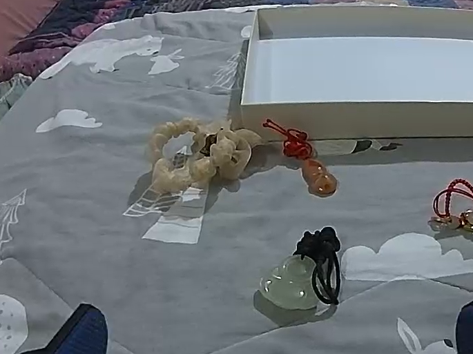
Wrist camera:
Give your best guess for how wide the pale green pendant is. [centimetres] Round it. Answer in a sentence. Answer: Width-wise, the pale green pendant comes in at 3 cm.
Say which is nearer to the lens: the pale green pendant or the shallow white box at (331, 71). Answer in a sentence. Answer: From the camera's viewpoint, the closer of the pale green pendant and the shallow white box at (331, 71) is the pale green pendant.
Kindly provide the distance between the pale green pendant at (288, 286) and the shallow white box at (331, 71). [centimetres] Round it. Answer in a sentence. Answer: The vector from the pale green pendant at (288, 286) to the shallow white box at (331, 71) has a length of 26 cm.
